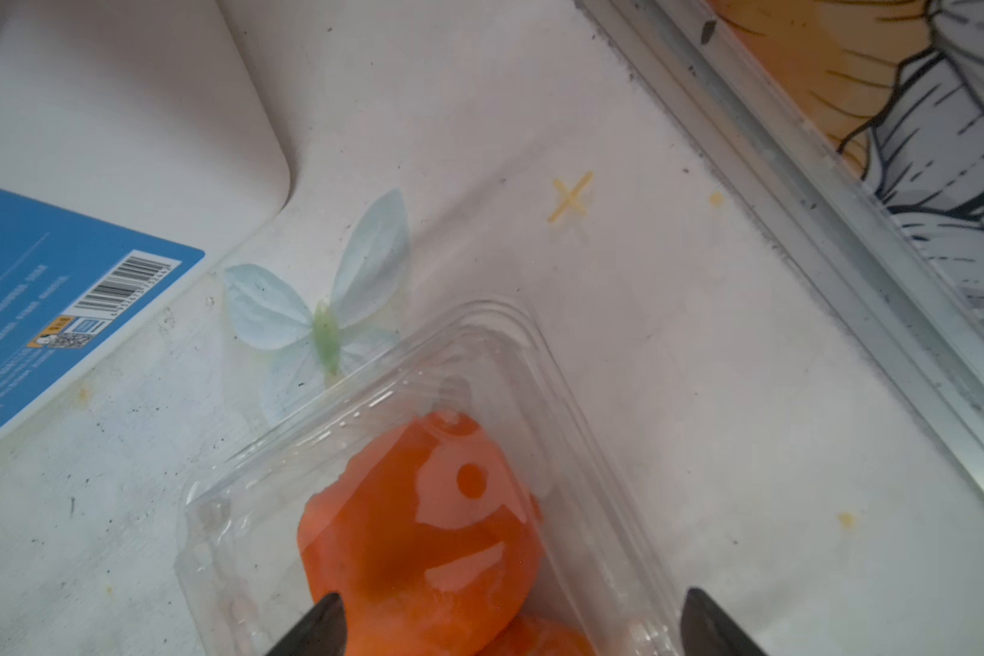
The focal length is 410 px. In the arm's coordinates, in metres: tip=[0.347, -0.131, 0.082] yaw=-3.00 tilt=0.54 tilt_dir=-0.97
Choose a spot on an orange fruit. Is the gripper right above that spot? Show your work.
Orange fruit: pixel (418, 536)
Where the gripper would land: (560, 505)
Gap right in the image ≈ -0.033 m
Gap up in the image ≈ 0.007 m (measured parallel to the ground, though from here the point appears below the landing spot)
Image right, in the arm's axes = (cos(yaw), sin(yaw)) = (cos(-3.00), sin(-3.00)) = (-0.990, -0.141)
Image up, in the arm's axes = (-sin(yaw), cos(yaw)) = (0.141, -0.990)
Move = gap right × image right + gap up × image up = -0.033 × (-0.990, -0.141) + 0.007 × (0.141, -0.990) = (0.034, -0.002) m
Target = tip + move = (0.347, -0.131) + (0.034, -0.002) = (0.381, -0.133) m
Length of the move = √(0.034² + (-0.002)²) = 0.034 m
Lined up (within 0.02 m)? 0.034 ≥ 0.02, so no
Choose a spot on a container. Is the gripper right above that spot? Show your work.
Container: pixel (406, 385)
Where the gripper would land: (560, 505)
Gap right in the image ≈ -0.073 m
Gap up in the image ≈ 0.048 m
Image right, in the arm's axes = (cos(yaw), sin(yaw)) = (cos(-3.00), sin(-3.00)) = (-0.990, -0.141)
Image up, in the arm's axes = (-sin(yaw), cos(yaw)) = (0.141, -0.990)
Move = gap right × image right + gap up × image up = -0.073 × (-0.990, -0.141) + 0.048 × (0.141, -0.990) = (0.079, -0.037) m
Target = tip + move = (0.347, -0.131) + (0.079, -0.037) = (0.426, -0.168) m
Length of the move = √(0.079² + (-0.037)²) = 0.087 m
Lined up (within 0.02 m)? 0.087 ≥ 0.02, so no
